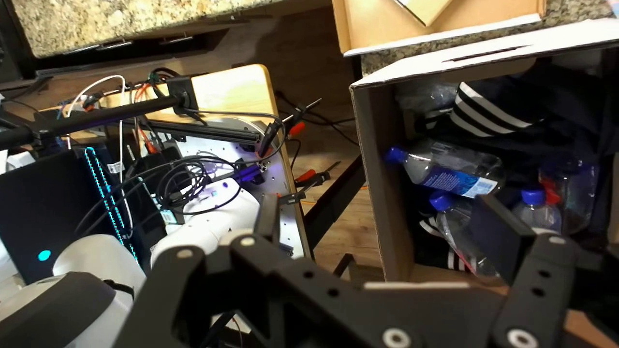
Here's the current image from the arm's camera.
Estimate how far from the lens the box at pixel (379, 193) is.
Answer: 55.1 cm
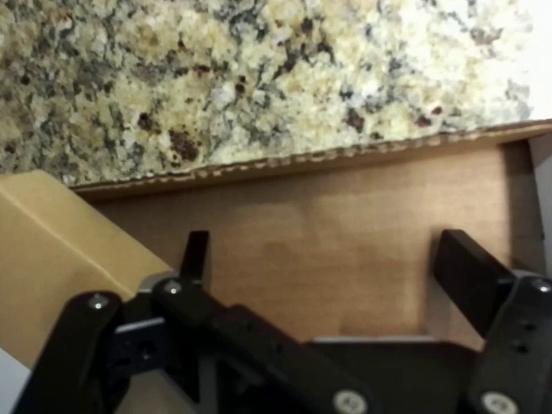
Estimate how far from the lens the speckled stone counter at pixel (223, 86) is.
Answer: 17.8 cm
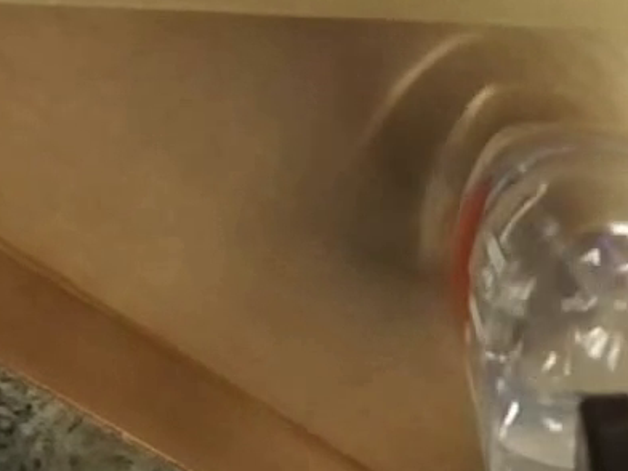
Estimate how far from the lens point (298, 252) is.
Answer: 34.0 cm
